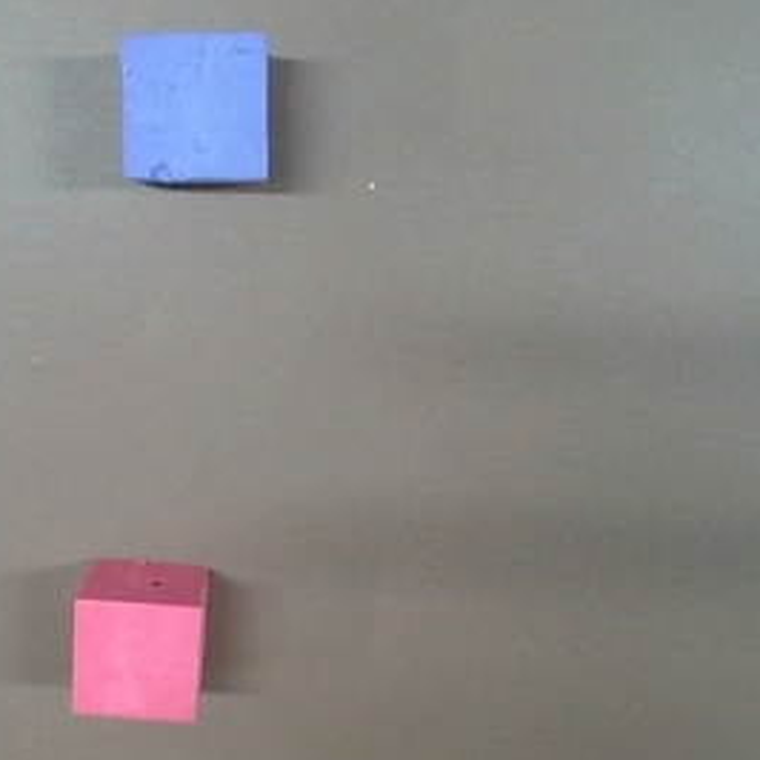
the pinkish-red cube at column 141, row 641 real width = 6.2 centimetres
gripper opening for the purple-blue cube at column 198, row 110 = 6.5 centimetres
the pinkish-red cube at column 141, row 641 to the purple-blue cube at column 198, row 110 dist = 24.0 centimetres
